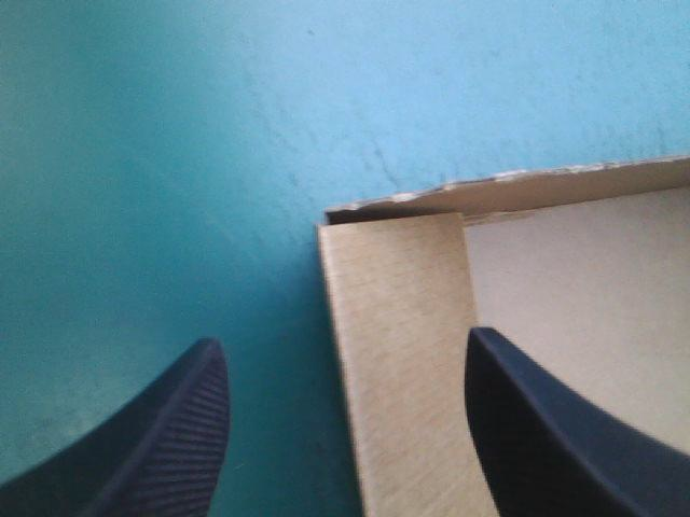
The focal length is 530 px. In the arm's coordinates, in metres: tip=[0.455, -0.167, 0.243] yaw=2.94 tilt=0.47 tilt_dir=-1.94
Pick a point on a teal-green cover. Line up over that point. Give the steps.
Teal-green cover: pixel (162, 162)
Going straight down, the gripper lands at: (318, 322)
Gap right in the picture ≈ -0.081 m
Gap up in the picture ≈ 0.087 m
Picture right, in the arm's axes = (cos(yaw), sin(yaw)) = (cos(2.94), sin(2.94)) = (-0.980, 0.200)
Picture up, in the arm's axes = (-sin(yaw), cos(yaw)) = (-0.200, -0.980)
Move = gap right * picture right + gap up * picture up = -0.081 * (-0.980, 0.200) + 0.087 * (-0.200, -0.980) = (0.062, -0.101) m
Goal = tip + move = (0.455, -0.167) + (0.062, -0.101) = (0.517, -0.268) m
Length of the move = sqrt(0.062^2 + (-0.101)^2) = 0.119 m
Lined up already (within 0.02 m)? 0.119 >= 0.02, so no
